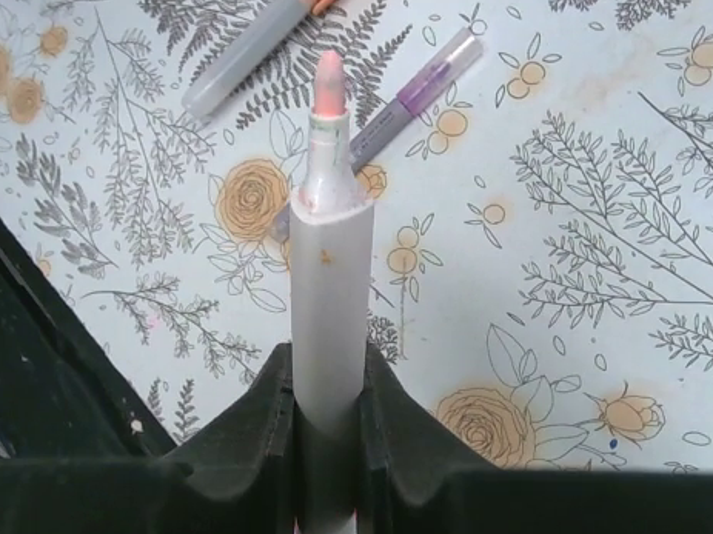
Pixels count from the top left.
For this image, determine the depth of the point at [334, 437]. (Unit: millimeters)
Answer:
108
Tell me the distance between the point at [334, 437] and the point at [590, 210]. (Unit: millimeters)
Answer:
163
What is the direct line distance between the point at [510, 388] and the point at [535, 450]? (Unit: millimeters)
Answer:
24
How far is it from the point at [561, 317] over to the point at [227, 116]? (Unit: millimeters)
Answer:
182
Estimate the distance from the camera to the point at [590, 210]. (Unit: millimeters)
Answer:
231
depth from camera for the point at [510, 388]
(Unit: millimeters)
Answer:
235
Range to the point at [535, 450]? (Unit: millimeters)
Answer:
229
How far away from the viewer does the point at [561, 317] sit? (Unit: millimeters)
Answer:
231
